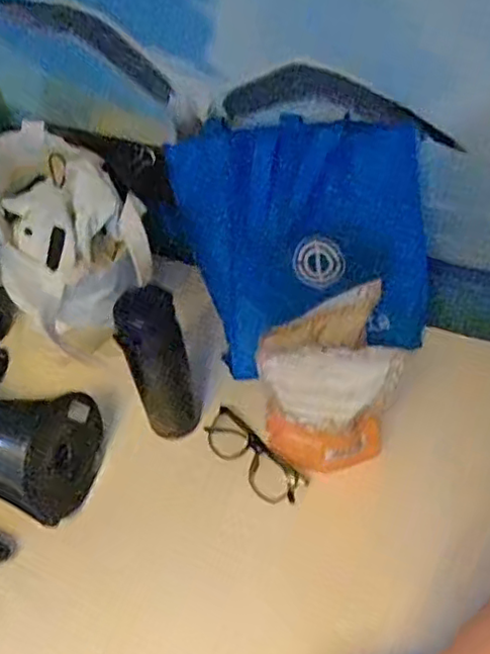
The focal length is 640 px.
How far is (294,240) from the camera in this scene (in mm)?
780

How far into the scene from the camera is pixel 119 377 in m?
0.79

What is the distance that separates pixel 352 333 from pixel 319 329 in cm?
3.3

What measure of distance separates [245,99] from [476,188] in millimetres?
277

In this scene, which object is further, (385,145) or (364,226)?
(364,226)

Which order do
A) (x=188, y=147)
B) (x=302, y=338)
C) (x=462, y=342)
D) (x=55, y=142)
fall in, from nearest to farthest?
(x=302, y=338), (x=55, y=142), (x=188, y=147), (x=462, y=342)

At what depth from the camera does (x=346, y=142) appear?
0.72 m

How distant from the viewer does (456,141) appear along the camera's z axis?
2.277ft

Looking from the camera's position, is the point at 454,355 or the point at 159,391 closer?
the point at 159,391

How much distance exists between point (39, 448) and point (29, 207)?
0.816 feet

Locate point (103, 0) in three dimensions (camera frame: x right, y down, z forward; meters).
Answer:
(-0.150, -0.344, 0.687)

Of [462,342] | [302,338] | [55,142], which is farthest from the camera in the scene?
[462,342]

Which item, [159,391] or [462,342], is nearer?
[159,391]

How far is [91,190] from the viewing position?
64.1 centimetres

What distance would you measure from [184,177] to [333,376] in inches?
12.47

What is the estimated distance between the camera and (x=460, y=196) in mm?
745

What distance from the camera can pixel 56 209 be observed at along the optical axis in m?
0.63

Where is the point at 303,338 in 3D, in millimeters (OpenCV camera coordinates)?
(56, 11, 614)

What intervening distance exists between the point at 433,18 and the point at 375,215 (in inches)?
9.84

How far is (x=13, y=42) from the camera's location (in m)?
0.78

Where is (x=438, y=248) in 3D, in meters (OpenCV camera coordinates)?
(0.235, -0.095, 0.793)

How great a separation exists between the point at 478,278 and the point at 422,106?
0.24m

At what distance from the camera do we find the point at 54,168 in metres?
0.69
